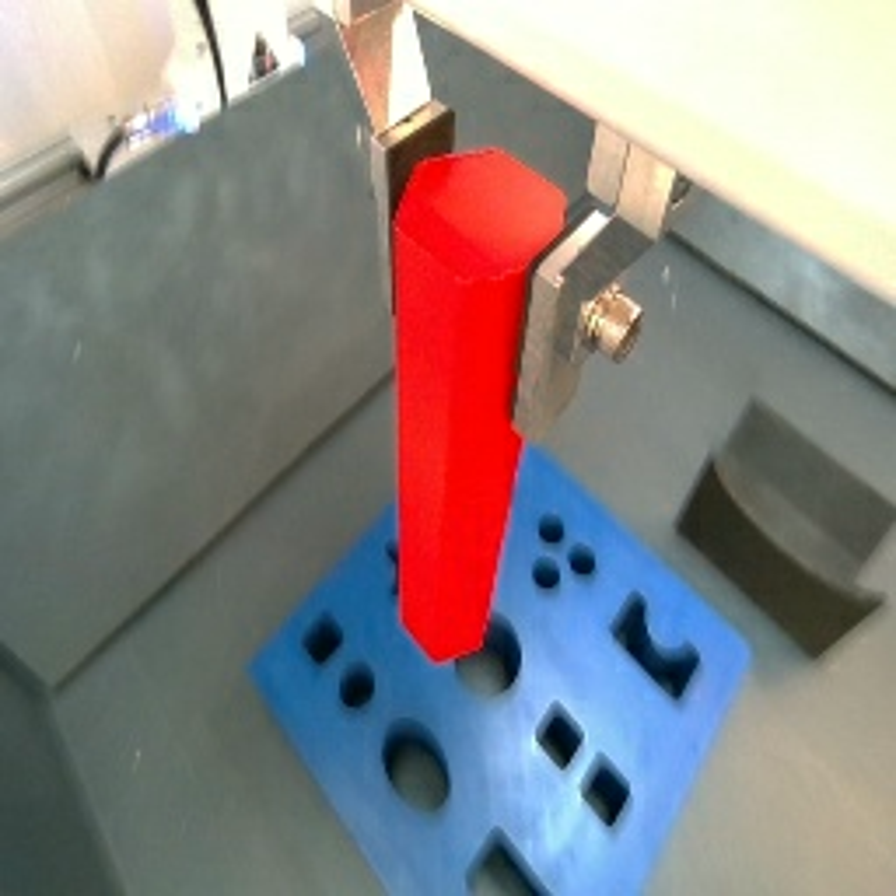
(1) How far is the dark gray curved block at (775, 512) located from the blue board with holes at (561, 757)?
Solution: 23.9 centimetres
